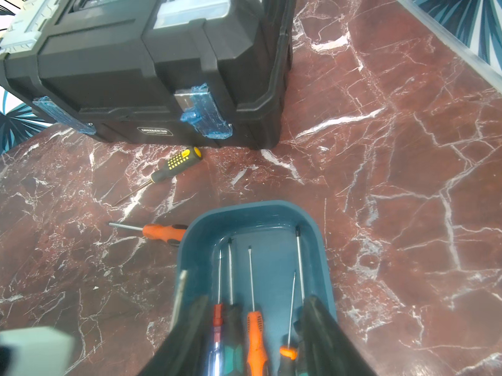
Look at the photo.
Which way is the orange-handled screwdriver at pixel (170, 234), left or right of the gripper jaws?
left

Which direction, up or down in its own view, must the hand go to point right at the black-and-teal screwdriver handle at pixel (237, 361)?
down

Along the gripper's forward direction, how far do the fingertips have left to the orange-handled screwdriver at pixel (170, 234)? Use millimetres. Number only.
178

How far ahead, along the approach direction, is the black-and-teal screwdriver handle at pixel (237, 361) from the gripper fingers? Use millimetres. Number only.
66

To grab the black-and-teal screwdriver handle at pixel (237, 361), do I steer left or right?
left

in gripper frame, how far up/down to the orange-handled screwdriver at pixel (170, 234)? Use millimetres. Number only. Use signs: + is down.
105

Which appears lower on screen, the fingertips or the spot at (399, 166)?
the fingertips

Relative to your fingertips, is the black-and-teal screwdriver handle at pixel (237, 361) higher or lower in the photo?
lower

